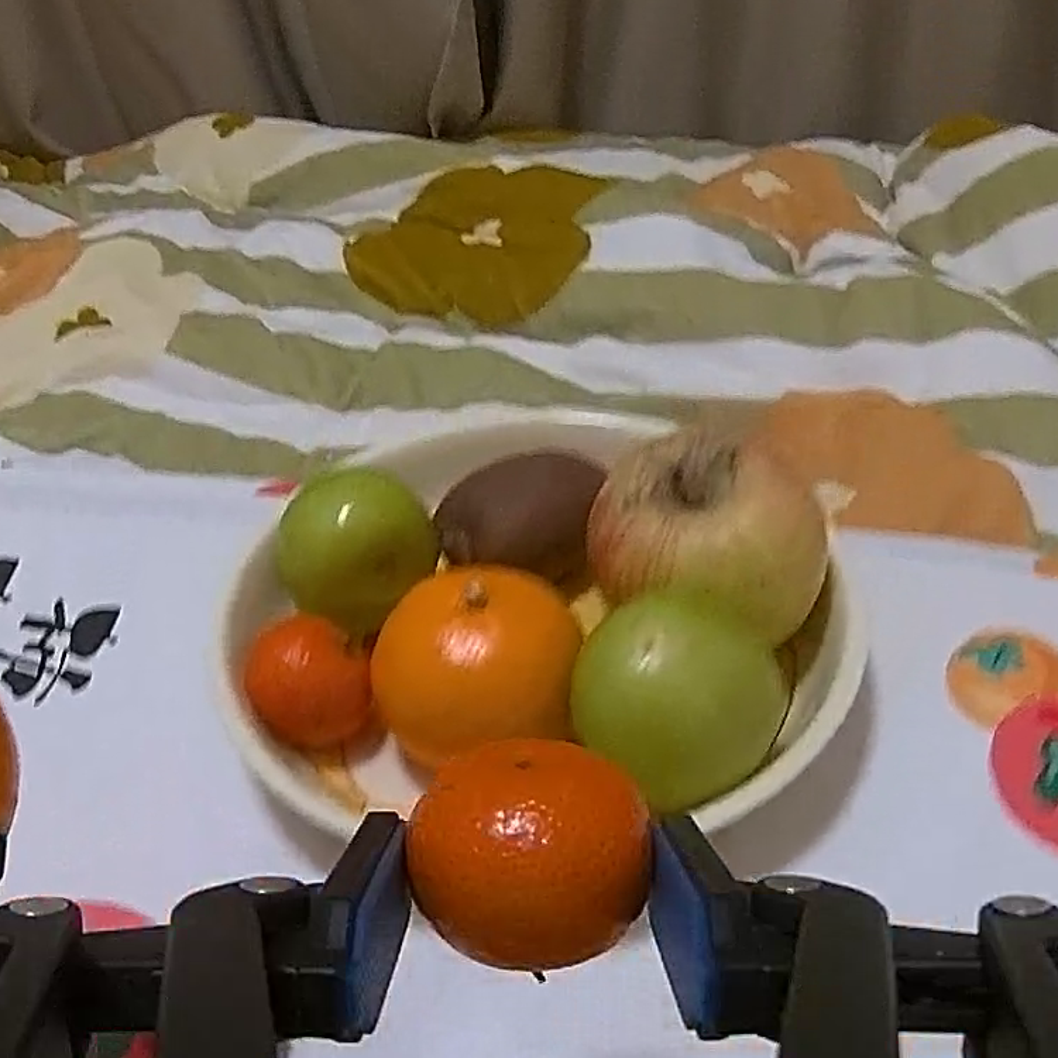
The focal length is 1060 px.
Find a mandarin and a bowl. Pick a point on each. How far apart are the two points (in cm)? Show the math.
Mandarin: at (529, 852), depth ≈ 12.6 cm
Bowl: at (838, 694), depth ≈ 27.6 cm
Offset in the image plane ≈ 8.5 cm
Depth offset = 27.6 - 12.6 = 15.0 cm
Distance = √(offset in the image plane² + depth offset²) = √(8.5² + 15.0²) = 17.2 cm
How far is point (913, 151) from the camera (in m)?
1.08
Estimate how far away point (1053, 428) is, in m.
0.68
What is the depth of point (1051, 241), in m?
0.88
